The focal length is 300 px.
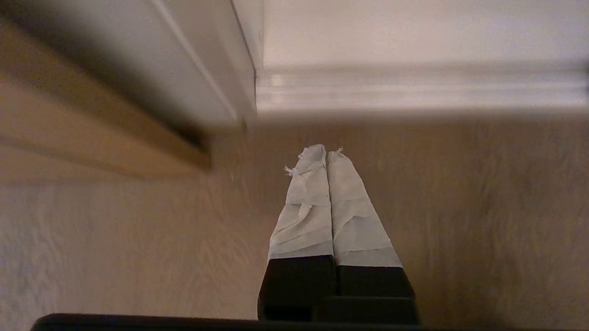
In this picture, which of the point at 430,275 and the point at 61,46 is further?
the point at 430,275

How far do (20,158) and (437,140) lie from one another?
82.7 centimetres

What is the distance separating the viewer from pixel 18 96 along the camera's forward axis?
252mm

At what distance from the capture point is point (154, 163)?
1.803 ft

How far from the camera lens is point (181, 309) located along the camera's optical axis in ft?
2.245

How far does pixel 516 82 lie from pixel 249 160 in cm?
64.4

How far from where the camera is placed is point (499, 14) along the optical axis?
0.698 meters

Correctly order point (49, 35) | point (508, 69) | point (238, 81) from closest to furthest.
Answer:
point (49, 35) < point (238, 81) < point (508, 69)

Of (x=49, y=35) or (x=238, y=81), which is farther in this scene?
(x=238, y=81)

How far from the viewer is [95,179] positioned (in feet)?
2.299

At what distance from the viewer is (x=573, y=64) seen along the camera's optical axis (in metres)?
0.678

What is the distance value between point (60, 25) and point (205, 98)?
246mm

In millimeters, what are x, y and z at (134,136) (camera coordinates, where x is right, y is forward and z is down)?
(-213, 392, -44)

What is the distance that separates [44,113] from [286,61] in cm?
49.8

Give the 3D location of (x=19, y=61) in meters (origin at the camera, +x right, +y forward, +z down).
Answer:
(-0.218, 0.233, -0.085)

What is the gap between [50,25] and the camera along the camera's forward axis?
329 millimetres

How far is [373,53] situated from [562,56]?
0.429 metres

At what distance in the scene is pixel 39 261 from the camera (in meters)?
0.713

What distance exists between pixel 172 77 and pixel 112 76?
0.084 meters

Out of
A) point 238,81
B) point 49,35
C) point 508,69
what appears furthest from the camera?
point 508,69

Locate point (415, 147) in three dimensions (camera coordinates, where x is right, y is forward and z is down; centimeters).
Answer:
(29.0, 72.6, -5.4)

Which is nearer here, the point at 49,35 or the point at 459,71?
the point at 49,35

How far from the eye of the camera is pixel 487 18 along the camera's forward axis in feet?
2.287
